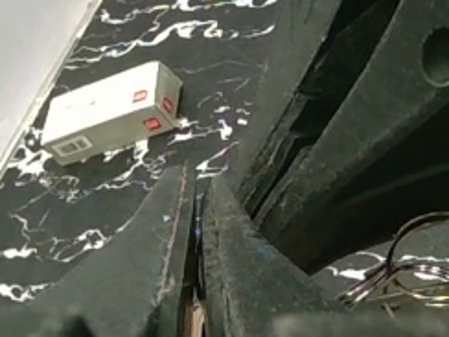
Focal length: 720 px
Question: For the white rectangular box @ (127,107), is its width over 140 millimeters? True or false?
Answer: false

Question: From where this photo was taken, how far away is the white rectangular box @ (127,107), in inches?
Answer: 22.9 inches

